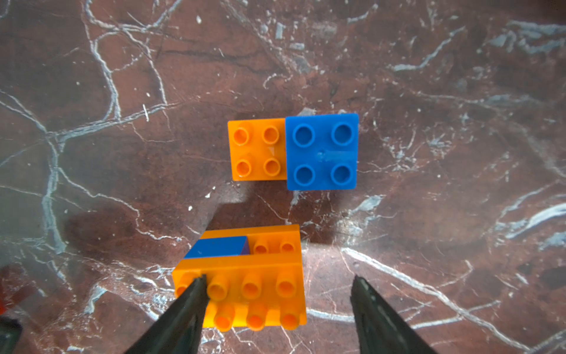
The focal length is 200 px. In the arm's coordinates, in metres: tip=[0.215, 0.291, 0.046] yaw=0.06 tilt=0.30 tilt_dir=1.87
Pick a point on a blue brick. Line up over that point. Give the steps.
Blue brick: pixel (225, 246)
Going straight down, the gripper lands at: (279, 287)
Gap right in the image ≈ -0.032 m
Gap up in the image ≈ 0.009 m
Image right, in the arm's axes = (cos(yaw), sin(yaw)) = (cos(0.06), sin(0.06)) = (0.998, 0.060)
Image up, in the arm's axes = (-sin(yaw), cos(yaw)) = (-0.060, 0.998)
Move = gap right × image right + gap up × image up = -0.032 × (0.998, 0.060) + 0.009 × (-0.060, 0.998) = (-0.032, 0.007) m
Target = tip + move = (0.215, 0.291) + (-0.032, 0.007) = (0.183, 0.298) m
Length of the move = √((-0.032)² + 0.007²) = 0.033 m
Lined up already (within 0.02 m)? 0.033 ≥ 0.02, so no
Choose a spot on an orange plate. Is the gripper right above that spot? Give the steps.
Orange plate: pixel (256, 289)
Going straight down, the gripper lands at: (279, 287)
Gap right in the image ≈ -0.010 m
Gap up in the image ≈ 0.000 m
Image right, in the arm's axes = (cos(yaw), sin(yaw)) = (cos(0.06), sin(0.06)) = (0.998, 0.060)
Image up, in the arm's axes = (-sin(yaw), cos(yaw)) = (-0.060, 0.998)
Move = gap right × image right + gap up × image up = -0.010 × (0.998, 0.060) + 0.000 × (-0.060, 0.998) = (-0.010, -0.001) m
Target = tip + move = (0.215, 0.291) + (-0.010, -0.001) = (0.205, 0.290) m
Length of the move = √((-0.010)² + (-0.001)²) = 0.010 m
Lined up (within 0.02 m)? 0.010 < 0.02, so yes
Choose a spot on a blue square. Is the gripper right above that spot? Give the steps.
Blue square: pixel (321, 142)
Going straight down, the gripper lands at: (279, 287)
Gap right in the image ≈ 0.018 m
Gap up in the image ≈ 0.064 m
Image right, in the arm's axes = (cos(yaw), sin(yaw)) = (cos(0.06), sin(0.06)) = (0.998, 0.060)
Image up, in the arm's axes = (-sin(yaw), cos(yaw)) = (-0.060, 0.998)
Move = gap right × image right + gap up × image up = 0.018 × (0.998, 0.060) + 0.064 × (-0.060, 0.998) = (0.014, 0.065) m
Target = tip + move = (0.215, 0.291) + (0.014, 0.065) = (0.229, 0.356) m
Length of the move = √(0.014² + 0.065²) = 0.066 m
Lined up (within 0.02 m)? 0.066 ≥ 0.02, so no
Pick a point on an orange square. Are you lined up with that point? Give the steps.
Orange square: pixel (258, 157)
Going straight down, the gripper lands at: (279, 287)
Gap right in the image ≈ -0.014 m
Gap up in the image ≈ 0.055 m
Image right, in the arm's axes = (cos(yaw), sin(yaw)) = (cos(0.06), sin(0.06)) = (0.998, 0.060)
Image up, in the arm's axes = (-sin(yaw), cos(yaw)) = (-0.060, 0.998)
Move = gap right × image right + gap up × image up = -0.014 × (0.998, 0.060) + 0.055 × (-0.060, 0.998) = (-0.017, 0.054) m
Target = tip + move = (0.215, 0.291) + (-0.017, 0.054) = (0.198, 0.345) m
Length of the move = √((-0.017)² + 0.054²) = 0.057 m
Lined up (within 0.02 m)? 0.057 ≥ 0.02, so no
